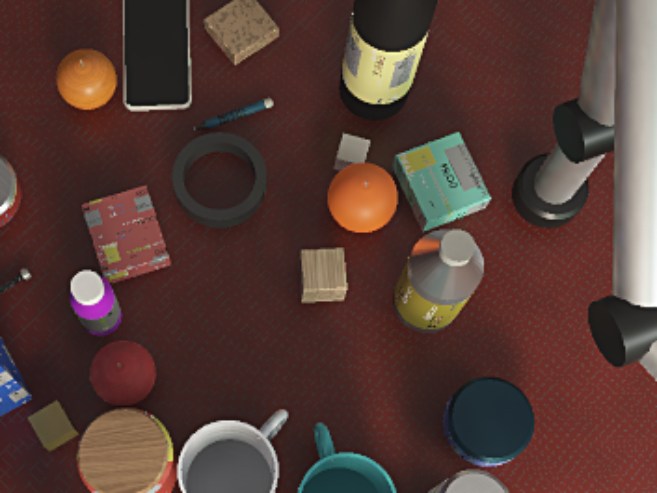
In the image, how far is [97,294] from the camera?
1.00m

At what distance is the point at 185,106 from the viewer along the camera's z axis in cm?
117.7

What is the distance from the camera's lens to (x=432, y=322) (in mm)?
1081

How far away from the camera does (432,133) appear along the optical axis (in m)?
1.19

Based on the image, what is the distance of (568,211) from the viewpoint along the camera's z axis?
3.730 feet

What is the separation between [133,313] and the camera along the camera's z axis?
110.4 cm

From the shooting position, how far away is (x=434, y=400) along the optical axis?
3.601ft

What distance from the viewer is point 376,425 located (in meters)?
1.08

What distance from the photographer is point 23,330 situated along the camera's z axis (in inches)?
42.88
